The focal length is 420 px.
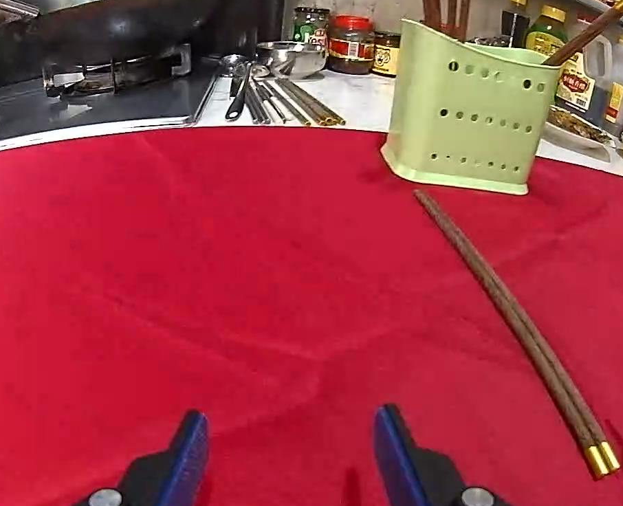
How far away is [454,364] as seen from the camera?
7.66 inches

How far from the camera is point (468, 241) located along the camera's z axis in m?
0.280

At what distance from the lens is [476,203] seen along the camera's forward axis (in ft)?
1.118

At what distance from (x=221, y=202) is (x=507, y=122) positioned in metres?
0.250

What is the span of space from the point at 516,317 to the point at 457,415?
0.270ft

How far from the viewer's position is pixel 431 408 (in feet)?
0.565

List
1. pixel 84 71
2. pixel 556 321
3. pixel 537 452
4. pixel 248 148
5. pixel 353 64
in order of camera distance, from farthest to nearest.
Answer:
1. pixel 353 64
2. pixel 84 71
3. pixel 248 148
4. pixel 556 321
5. pixel 537 452

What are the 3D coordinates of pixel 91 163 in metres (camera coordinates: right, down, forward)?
(-0.200, -0.089, 0.350)

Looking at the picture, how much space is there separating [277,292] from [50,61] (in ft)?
1.725

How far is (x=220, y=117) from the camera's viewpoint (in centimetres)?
47.5

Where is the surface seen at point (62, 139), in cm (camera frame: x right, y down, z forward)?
(-27.4, -13.7, 40.6)

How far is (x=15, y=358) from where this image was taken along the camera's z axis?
0.170 m

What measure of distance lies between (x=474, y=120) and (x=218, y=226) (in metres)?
0.229

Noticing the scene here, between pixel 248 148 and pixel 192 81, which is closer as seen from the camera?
pixel 248 148

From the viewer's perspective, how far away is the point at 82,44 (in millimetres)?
450

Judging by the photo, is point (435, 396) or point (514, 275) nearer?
point (435, 396)

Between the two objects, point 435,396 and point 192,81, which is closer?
point 435,396

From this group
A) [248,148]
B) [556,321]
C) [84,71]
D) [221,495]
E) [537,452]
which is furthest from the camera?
[84,71]

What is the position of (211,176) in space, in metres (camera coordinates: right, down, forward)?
(-0.080, -0.064, 0.335)

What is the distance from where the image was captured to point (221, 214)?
0.287 metres

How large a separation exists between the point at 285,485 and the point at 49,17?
0.548 m

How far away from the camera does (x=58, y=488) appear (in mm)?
123

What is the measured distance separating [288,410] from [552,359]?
144 millimetres
